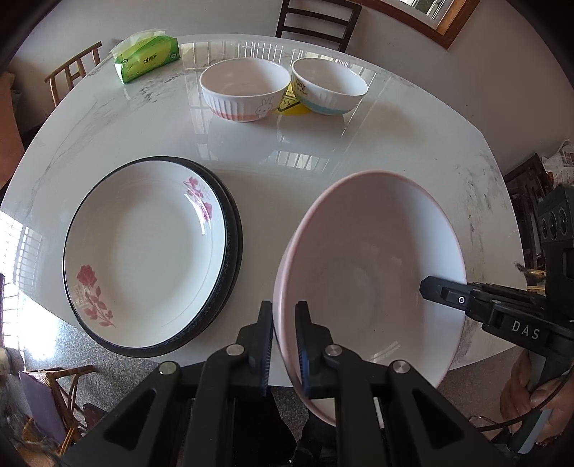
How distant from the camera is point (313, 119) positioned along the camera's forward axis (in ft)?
0.92

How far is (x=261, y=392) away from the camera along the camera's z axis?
0.200 ft

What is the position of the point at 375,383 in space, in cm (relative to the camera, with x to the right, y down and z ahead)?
(3.1, 4.7, 6.1)

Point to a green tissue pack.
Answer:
[147,58]

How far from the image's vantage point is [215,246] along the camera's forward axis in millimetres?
175

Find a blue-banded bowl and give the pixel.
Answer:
(328,86)

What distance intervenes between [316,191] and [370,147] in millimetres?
130

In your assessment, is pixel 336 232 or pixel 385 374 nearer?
pixel 385 374

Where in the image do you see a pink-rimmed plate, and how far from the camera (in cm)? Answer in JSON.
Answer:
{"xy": [373, 266], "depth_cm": 16.8}

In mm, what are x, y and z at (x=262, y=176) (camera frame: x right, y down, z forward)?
(-24, -80, 238)

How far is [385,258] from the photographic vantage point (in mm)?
168

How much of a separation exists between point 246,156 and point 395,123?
292 mm

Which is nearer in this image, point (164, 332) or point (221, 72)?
point (164, 332)

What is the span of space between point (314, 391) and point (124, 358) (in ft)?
3.50

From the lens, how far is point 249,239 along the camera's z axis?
215mm

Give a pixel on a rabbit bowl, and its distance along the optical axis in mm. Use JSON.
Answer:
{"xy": [244, 89], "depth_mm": 261}

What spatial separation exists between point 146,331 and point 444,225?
0.25m

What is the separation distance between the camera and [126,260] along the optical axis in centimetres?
17.4

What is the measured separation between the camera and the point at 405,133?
32.1 cm

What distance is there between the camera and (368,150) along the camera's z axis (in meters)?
0.28

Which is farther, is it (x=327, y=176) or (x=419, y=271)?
(x=327, y=176)

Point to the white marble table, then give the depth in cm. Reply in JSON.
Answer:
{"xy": [287, 143], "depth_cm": 25.8}

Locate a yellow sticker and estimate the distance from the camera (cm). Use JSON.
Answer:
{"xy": [290, 106], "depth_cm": 28.4}
